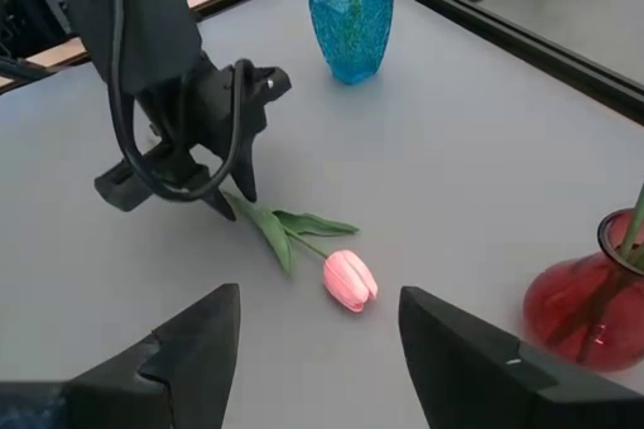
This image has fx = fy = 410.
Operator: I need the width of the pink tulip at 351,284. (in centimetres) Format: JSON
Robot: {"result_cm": 4.4}
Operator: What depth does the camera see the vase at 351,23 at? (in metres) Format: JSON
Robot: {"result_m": 0.406}
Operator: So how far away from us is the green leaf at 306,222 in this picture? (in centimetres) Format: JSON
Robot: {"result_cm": 36.3}
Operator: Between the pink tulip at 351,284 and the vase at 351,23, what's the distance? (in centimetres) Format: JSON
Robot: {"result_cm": 27.1}
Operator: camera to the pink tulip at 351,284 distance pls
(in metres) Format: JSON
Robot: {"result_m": 0.294}
